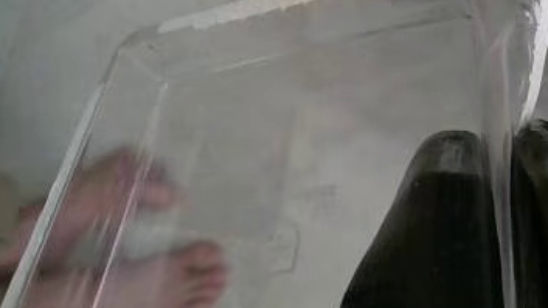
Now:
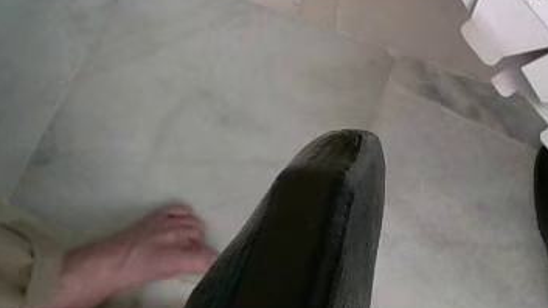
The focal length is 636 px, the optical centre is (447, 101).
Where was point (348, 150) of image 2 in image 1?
on the gripper
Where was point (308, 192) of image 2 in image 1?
on the gripper
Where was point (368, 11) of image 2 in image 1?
out of view
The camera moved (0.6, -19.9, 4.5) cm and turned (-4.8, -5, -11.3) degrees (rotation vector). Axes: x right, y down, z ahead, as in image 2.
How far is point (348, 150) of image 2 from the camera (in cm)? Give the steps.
In image 1: it moves with the camera, so can't triangulate
Depth: about 8.6 cm
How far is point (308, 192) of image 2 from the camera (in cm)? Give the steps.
In image 1: it moves with the camera, so can't triangulate
Depth: about 7.4 cm
